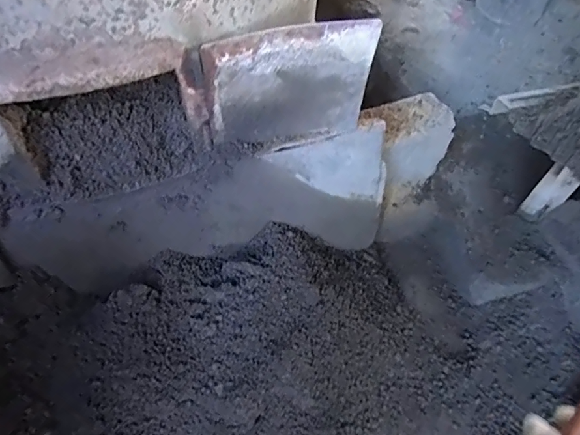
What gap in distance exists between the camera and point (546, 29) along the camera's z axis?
1888mm

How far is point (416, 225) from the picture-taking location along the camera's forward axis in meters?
1.549

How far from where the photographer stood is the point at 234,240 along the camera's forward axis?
1273 mm

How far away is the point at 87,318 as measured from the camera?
1.118 metres

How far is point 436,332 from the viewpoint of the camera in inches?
55.40

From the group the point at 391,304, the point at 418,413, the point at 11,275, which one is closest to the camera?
the point at 11,275

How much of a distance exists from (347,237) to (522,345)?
660mm

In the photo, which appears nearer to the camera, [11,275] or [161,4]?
[161,4]

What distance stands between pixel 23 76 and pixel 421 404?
1295 millimetres

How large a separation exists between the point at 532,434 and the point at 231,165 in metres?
0.855

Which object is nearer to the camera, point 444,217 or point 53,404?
point 53,404

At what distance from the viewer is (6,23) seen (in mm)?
671

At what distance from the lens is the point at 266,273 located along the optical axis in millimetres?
1220

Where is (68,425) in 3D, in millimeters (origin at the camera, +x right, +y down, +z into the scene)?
(-553, 518, 1069)

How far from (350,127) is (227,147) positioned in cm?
33.6

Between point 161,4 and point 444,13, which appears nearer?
point 161,4

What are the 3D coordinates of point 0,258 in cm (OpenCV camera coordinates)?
(-68.7, 9.8, 102.0)

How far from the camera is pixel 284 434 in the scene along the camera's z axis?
3.964ft

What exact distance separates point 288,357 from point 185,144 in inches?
25.07

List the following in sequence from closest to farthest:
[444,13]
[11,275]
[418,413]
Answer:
[11,275]
[418,413]
[444,13]

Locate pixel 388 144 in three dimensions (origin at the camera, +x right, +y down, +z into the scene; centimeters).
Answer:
(31.1, -23.3, 136.1)

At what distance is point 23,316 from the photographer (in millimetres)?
1083

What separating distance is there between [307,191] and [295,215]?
0.089 metres
